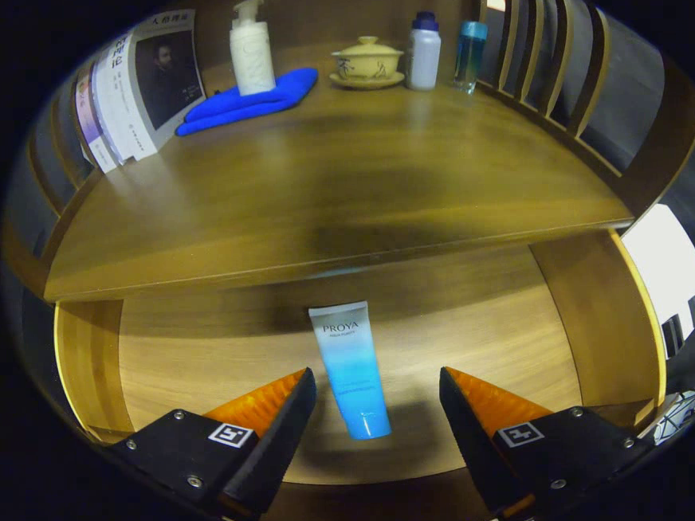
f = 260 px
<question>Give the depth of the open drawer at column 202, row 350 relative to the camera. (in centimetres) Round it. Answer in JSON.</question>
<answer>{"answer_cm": 20}</answer>
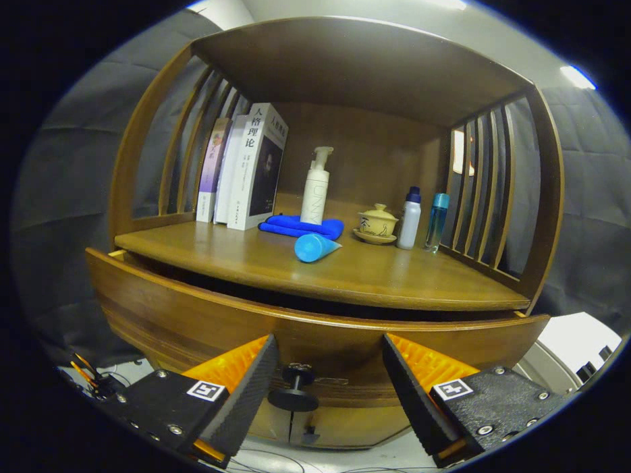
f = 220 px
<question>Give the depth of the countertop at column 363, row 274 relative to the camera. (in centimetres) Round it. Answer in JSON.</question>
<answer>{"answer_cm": 23}</answer>
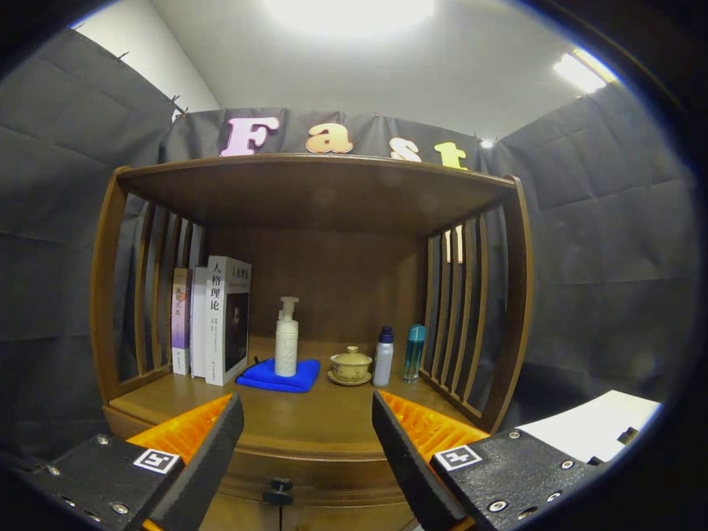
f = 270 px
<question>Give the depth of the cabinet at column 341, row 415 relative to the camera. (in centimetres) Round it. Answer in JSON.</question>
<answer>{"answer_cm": 35}</answer>
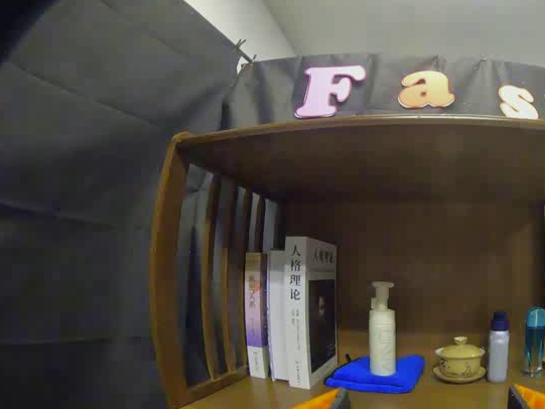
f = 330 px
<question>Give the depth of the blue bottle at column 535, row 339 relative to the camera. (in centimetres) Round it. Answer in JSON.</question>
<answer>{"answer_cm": 36}</answer>
